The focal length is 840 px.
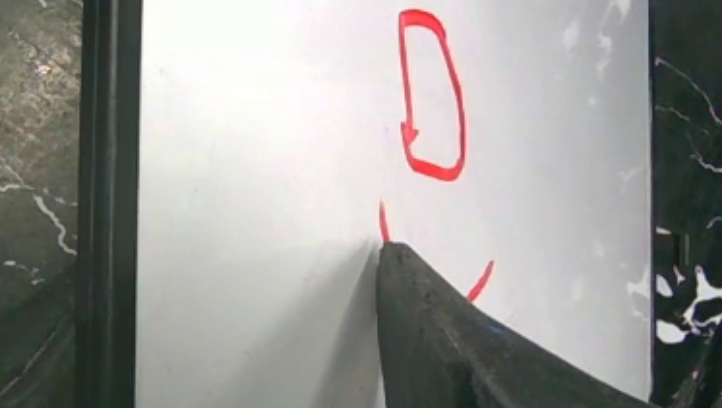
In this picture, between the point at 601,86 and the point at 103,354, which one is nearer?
the point at 103,354

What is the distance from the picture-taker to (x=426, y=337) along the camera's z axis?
0.103 metres

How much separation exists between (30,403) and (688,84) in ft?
1.176

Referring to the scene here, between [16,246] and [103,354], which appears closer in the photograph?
[103,354]

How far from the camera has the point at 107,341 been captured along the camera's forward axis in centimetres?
9.8

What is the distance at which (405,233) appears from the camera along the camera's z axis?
15.9 centimetres

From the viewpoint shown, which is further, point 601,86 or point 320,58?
point 601,86

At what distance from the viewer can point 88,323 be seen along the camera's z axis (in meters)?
0.099

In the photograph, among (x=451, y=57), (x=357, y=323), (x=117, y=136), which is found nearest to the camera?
(x=117, y=136)

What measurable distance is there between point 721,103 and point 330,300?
1.006ft

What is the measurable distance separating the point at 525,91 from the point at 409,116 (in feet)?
0.220

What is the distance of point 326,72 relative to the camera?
0.134 m

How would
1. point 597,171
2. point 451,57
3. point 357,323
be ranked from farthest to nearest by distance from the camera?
point 597,171 > point 451,57 > point 357,323

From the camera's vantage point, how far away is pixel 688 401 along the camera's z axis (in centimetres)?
38.2

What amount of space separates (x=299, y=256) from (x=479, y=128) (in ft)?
0.251

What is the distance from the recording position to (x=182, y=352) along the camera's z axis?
0.106 m

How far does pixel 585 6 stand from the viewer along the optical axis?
0.881ft

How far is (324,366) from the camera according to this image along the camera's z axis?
134 millimetres

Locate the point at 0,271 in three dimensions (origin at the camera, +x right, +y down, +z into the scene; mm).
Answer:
(-128, 24, 286)

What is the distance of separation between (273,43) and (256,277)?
0.034 meters

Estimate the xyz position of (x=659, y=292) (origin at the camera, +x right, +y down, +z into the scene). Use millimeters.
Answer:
(126, 38, 376)

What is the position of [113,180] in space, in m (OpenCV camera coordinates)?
(-0.029, -0.003, 0.096)

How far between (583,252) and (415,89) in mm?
125
